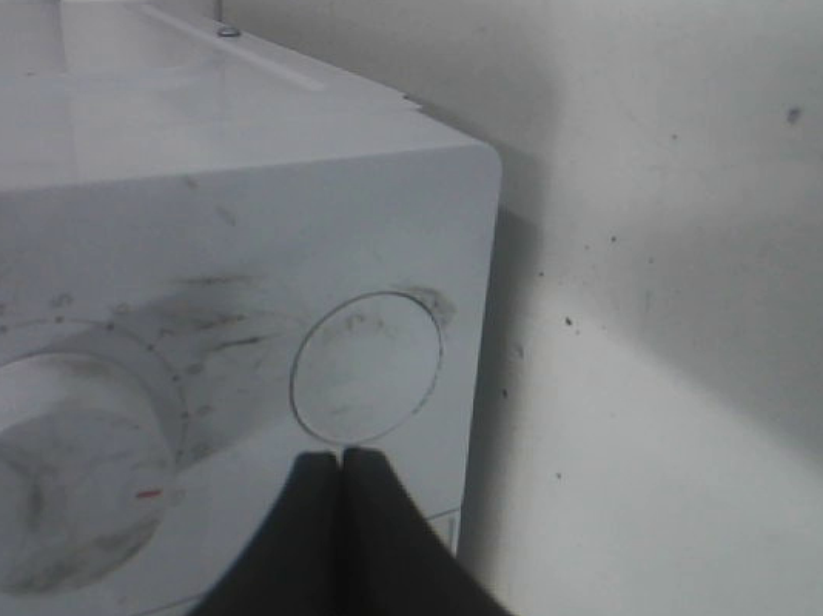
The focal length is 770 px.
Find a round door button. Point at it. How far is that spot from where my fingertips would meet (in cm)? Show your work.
Where the fingertips would meet: pixel (336, 507), depth ≈ 12.0 cm
Round door button: pixel (367, 365), depth ≈ 16.0 cm
Ahead = object depth - fingertip depth = 16.0 - 12.0 = 4.0 cm
Right of the fingertips ≈ 0.7 cm
Down from the fingertips ≈ -1.9 cm
Total distance = √(ahead² + right² + down²) = √(4.0² + 0.7² + (-1.9)²) = 4.5 cm
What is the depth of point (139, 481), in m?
0.127
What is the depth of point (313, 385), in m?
0.156
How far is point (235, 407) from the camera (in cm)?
15.0
